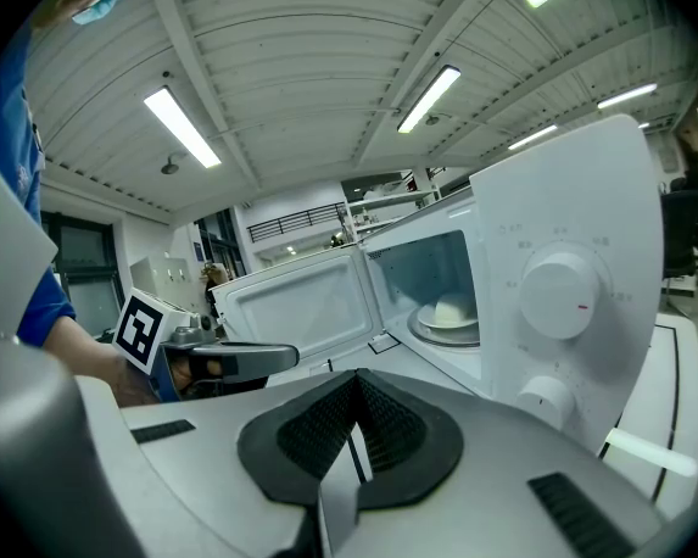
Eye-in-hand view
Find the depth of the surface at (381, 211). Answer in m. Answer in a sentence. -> It's roughly 3.32 metres from the lens.
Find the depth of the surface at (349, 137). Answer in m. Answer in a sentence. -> It's roughly 2.49 metres from the lens.
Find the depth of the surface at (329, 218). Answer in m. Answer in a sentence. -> It's roughly 4.24 metres from the lens.
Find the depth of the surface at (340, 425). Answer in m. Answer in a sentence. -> It's roughly 0.09 metres from the lens.
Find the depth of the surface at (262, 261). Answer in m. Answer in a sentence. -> It's roughly 4.33 metres from the lens.
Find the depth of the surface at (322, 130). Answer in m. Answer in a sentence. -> It's roughly 2.20 metres from the lens.
